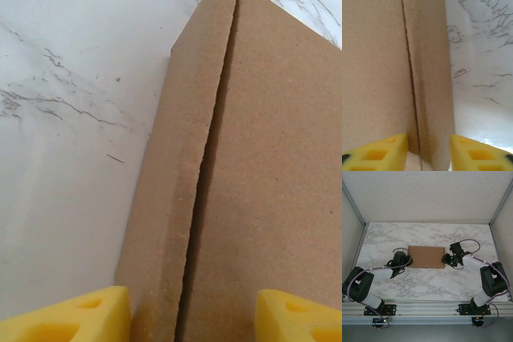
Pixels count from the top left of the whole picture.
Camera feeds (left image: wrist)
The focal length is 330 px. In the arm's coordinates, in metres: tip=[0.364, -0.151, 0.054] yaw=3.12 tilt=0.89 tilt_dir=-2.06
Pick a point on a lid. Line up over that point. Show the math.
Lid: at (328, 187)
Going straight down, the gripper lands at: (194, 305)
Offset right in the picture ≈ 0.051 m
Offset up in the picture ≈ 0.041 m
Picture right, in the arm's axes = (cos(yaw), sin(yaw)) = (cos(3.12), sin(3.12)) = (-1.000, 0.022)
Picture up, in the arm's axes = (-sin(yaw), cos(yaw)) = (-0.022, -1.000)
Move = offset right × picture right + offset up × picture up = 0.051 × (-1.000, 0.022) + 0.041 × (-0.022, -1.000) = (-0.052, -0.040) m
New position = tip + move = (0.364, -0.151) + (-0.052, -0.040) = (0.312, -0.191) m
Distance to move = √((-0.052)² + (-0.040)²) = 0.066 m
Lined up to begin with (within 0.02 m)? 0.066 ≥ 0.02, so no
